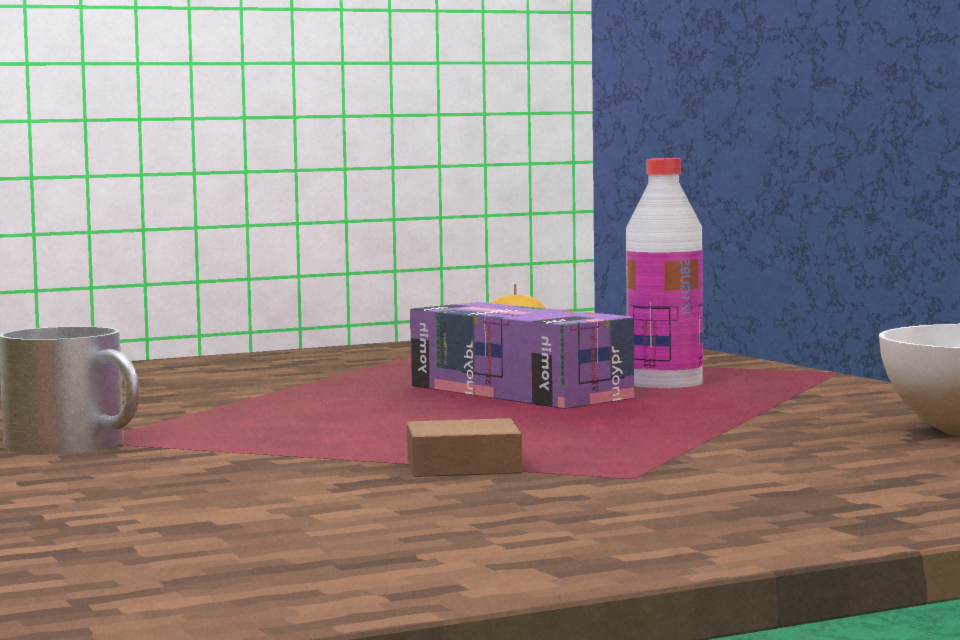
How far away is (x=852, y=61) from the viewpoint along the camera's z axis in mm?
5511

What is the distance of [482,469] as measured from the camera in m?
1.280

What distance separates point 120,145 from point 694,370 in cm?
61.9

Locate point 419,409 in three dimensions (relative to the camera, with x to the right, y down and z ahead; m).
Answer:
(-0.049, 0.072, 1.572)

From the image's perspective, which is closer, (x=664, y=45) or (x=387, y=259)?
(x=387, y=259)

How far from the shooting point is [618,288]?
251.83 inches

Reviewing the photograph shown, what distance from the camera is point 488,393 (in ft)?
5.351

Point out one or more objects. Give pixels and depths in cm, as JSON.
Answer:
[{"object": "mug", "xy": [65, 389], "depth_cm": 138.6}]

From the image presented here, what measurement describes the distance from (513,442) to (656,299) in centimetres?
42.0

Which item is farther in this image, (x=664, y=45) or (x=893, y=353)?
(x=664, y=45)

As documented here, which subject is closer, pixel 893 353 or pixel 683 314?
pixel 893 353

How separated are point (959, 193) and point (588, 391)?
12.726 ft

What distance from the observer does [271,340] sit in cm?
199.1

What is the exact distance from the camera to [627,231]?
5.531ft

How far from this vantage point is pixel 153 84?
191.2 centimetres

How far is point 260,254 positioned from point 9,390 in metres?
0.603

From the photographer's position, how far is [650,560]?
102.9 centimetres

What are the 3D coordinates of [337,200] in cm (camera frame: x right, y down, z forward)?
(-14.7, -12.4, 201.1)
